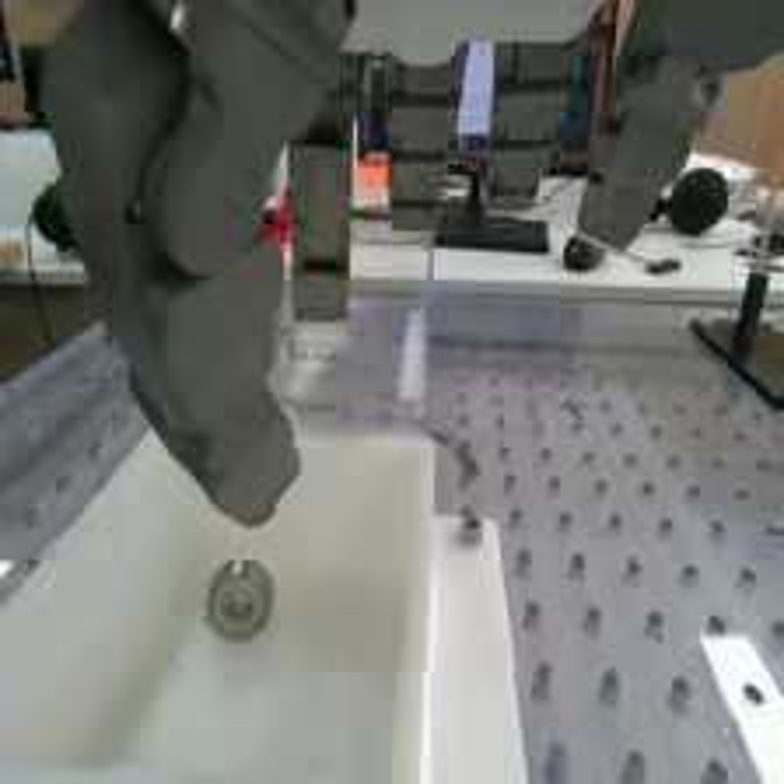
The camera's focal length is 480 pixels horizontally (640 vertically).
### Can I get the width of the round metal bearing seen at (239, 600) (inches)? Roughly is fine.
Roughly 1 inch

### Estimate the true distance between the round metal bearing seen at (239, 600) and the white container seen at (358, 509). Measure in inches. Roughly is fine.
Roughly 2 inches

### From where this photo was taken, how far away is the round metal bearing seen at (239, 600) (inches)? Roughly is fine.
Roughly 7 inches

### Camera distance of the white container seen at (358, 509) (inches)? Roughly is fine.
Roughly 7 inches

